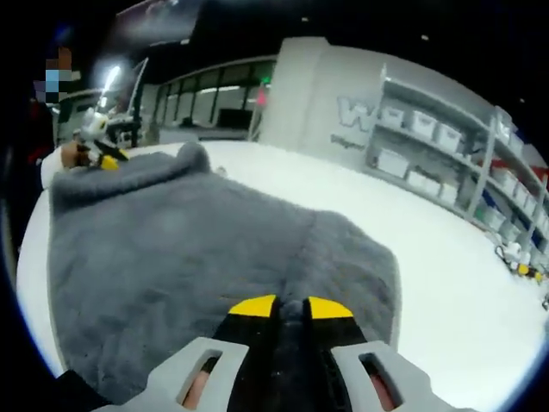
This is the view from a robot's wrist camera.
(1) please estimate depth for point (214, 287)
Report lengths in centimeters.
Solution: That's 11.0 centimeters.
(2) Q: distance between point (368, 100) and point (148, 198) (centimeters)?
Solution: Close to 279.3 centimeters.
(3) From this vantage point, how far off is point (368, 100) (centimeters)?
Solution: Depth: 204.3 centimeters.
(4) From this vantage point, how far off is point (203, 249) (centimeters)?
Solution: 15.3 centimeters, roughly.
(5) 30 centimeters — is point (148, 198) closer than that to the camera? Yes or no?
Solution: Yes
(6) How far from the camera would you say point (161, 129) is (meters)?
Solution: 2.258 meters, roughly.
